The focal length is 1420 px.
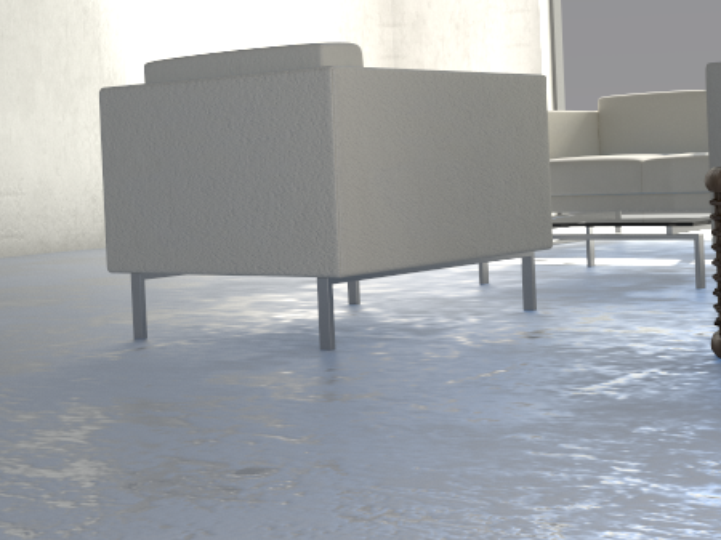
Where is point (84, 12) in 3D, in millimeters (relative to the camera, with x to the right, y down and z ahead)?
(-1449, -1362, 7599)

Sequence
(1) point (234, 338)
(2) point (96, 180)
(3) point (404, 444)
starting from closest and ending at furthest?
(3) point (404, 444) < (1) point (234, 338) < (2) point (96, 180)

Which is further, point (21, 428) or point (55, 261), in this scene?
point (55, 261)

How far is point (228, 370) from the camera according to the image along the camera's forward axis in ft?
9.17

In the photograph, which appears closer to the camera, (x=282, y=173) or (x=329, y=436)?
(x=329, y=436)

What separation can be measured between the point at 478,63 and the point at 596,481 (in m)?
7.53

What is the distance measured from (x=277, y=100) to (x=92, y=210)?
4803mm

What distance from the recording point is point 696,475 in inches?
66.3

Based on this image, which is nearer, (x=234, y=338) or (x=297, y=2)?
(x=234, y=338)

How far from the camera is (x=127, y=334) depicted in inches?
139

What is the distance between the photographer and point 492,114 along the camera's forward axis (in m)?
3.35

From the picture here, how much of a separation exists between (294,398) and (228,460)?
491mm

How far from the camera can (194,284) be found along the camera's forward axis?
4960mm

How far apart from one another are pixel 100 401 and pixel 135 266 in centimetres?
90

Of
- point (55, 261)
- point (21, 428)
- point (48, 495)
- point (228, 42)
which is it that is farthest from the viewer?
point (228, 42)

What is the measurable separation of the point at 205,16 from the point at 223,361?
5583 millimetres

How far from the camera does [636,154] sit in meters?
5.88

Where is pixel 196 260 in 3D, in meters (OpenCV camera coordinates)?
(-0.36, -0.02, 3.24)

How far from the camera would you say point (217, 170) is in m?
3.17

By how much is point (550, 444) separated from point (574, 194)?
4.02m

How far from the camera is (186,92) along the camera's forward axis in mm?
3214

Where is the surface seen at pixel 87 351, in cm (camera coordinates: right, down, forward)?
(-60, 18, 322)

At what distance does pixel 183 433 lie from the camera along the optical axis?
2159 millimetres
